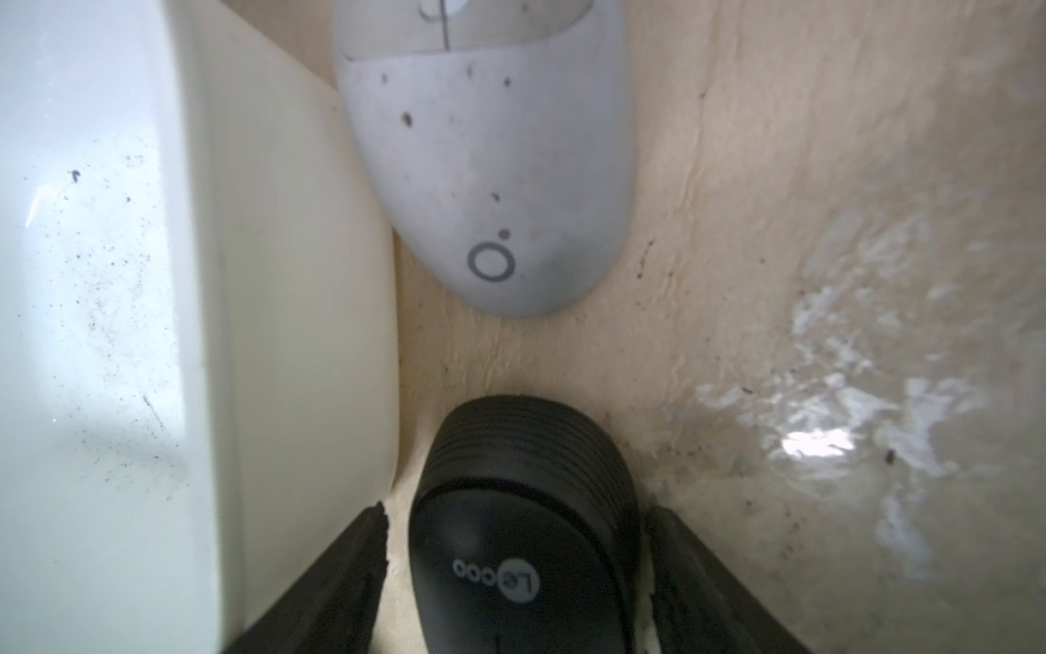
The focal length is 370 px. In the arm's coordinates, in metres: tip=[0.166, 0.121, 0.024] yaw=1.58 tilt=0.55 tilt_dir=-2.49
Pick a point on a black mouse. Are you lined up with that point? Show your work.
Black mouse: at (523, 572)
Going straight down, the gripper lands at: (518, 533)
Gap right in the image ≈ 0.005 m
Gap up in the image ≈ -0.003 m
Image right, in the arm's axes = (cos(yaw), sin(yaw)) = (cos(1.58), sin(1.58)) = (-0.009, 1.000)
Image up, in the arm's axes = (-sin(yaw), cos(yaw)) = (-1.000, -0.009)
Move = gap right * image right + gap up * image up = 0.005 * (-0.009, 1.000) + (-0.003) * (-1.000, -0.009) = (0.003, 0.005) m
New position = tip + move = (0.166, 0.121) + (0.003, 0.005) = (0.169, 0.126) m
Length of the move = sqrt(0.003^2 + 0.005^2) = 0.006 m
Lined up (within 0.02 m)? 0.006 < 0.02, so yes
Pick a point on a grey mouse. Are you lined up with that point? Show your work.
Grey mouse: at (487, 169)
Going straight down, the gripper lands at: (518, 533)
Gap right in the image ≈ 0.002 m
Gap up in the image ≈ 0.080 m
Image right, in the arm's axes = (cos(yaw), sin(yaw)) = (cos(1.58), sin(1.58)) = (-0.009, 1.000)
Image up, in the arm's axes = (-sin(yaw), cos(yaw)) = (-1.000, -0.009)
Move = gap right * image right + gap up * image up = 0.002 * (-0.009, 1.000) + 0.080 * (-1.000, -0.009) = (-0.080, 0.001) m
New position = tip + move = (0.166, 0.121) + (-0.080, 0.001) = (0.086, 0.122) m
Length of the move = sqrt((-0.080)^2 + 0.001^2) = 0.080 m
Lined up (within 0.02 m)? 0.080 >= 0.02, so no
